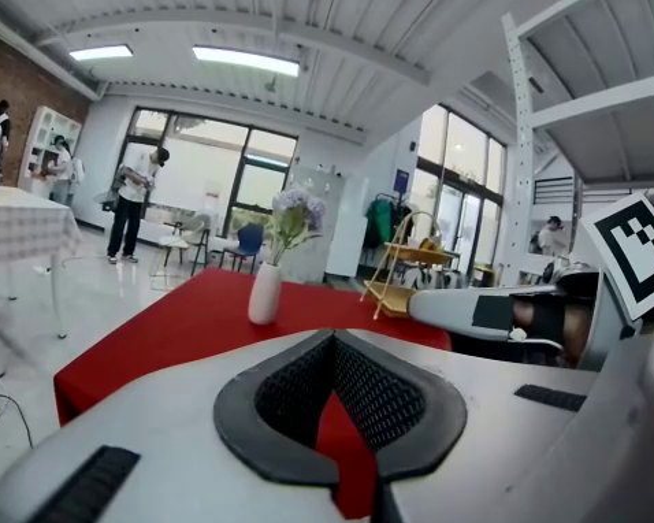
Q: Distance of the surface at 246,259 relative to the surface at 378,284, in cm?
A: Around 282.7 cm.
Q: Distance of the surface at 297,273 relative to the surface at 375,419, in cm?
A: Around 314.6 cm.
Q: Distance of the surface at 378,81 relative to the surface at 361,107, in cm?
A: Around 66.0 cm.
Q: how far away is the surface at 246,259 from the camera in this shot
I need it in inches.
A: Around 125.2 in.
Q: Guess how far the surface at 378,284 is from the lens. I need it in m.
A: Around 0.761 m.
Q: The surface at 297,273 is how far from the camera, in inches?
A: Around 125.8 in.
